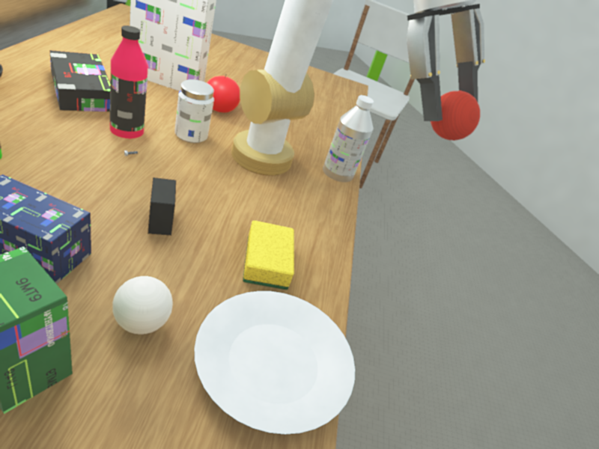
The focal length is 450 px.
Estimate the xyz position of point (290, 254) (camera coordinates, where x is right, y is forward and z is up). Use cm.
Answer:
(-1.4, 66.5, -4.4)

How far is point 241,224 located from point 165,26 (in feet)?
1.739

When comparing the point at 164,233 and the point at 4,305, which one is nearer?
the point at 4,305

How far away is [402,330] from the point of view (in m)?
1.781

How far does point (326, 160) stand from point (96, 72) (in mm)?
507

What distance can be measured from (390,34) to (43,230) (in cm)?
233.5

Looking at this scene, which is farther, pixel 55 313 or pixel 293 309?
pixel 293 309

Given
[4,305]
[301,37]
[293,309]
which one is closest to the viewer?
[4,305]

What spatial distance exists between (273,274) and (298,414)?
0.198m

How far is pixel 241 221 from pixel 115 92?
12.87 inches

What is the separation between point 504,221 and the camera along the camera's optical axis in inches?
106.47

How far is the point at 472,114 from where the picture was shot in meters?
0.562

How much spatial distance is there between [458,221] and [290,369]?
7.277 feet

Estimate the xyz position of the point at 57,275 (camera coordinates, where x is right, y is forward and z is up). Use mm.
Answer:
(-297, 551, -63)

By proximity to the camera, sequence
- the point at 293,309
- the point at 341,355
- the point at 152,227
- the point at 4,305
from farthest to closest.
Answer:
the point at 152,227, the point at 293,309, the point at 341,355, the point at 4,305

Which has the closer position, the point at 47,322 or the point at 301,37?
the point at 47,322

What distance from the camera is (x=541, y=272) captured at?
2376 millimetres

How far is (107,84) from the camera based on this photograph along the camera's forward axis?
894mm

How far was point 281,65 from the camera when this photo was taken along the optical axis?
76.4 cm

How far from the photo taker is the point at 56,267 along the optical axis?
54.2 centimetres

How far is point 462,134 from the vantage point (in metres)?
0.573

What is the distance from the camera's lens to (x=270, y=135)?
0.849 meters

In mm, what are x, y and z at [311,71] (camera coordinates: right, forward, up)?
(37, 1413, 482)
